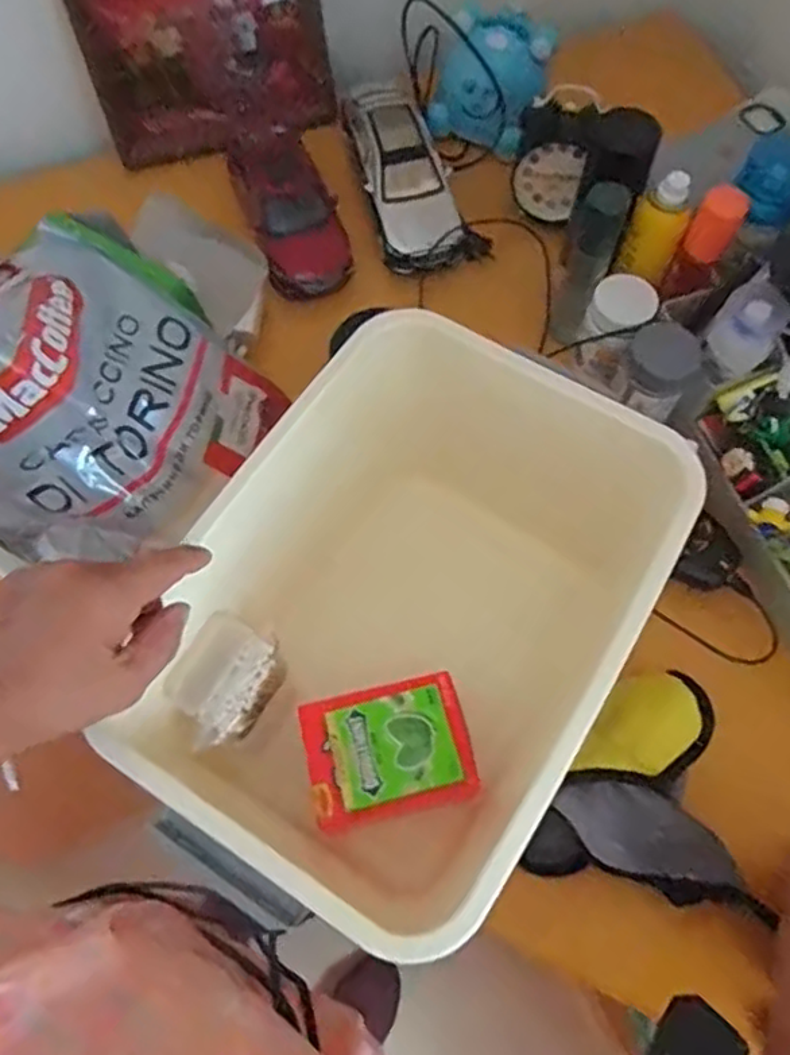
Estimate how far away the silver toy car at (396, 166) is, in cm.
71.1
